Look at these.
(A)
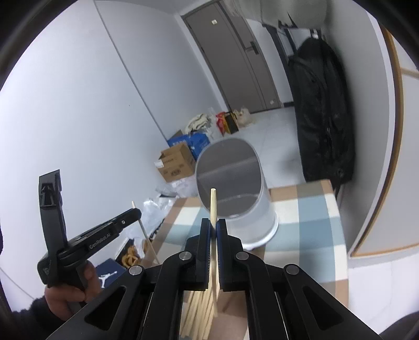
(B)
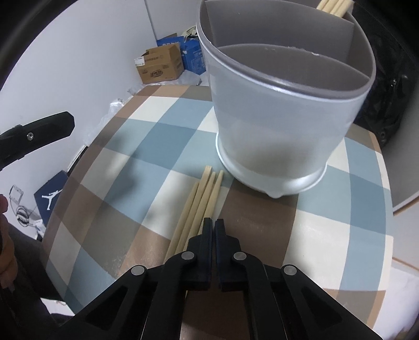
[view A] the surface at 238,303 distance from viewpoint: 20.3 centimeters
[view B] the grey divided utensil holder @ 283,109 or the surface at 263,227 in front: the grey divided utensil holder @ 283,109
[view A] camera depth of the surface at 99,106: 84.4 centimeters
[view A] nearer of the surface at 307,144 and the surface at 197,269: the surface at 197,269
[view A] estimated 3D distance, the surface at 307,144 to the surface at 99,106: 125.0 centimeters
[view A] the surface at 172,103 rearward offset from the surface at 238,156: 123.4 centimeters
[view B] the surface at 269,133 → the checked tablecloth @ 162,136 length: 14.9 centimeters
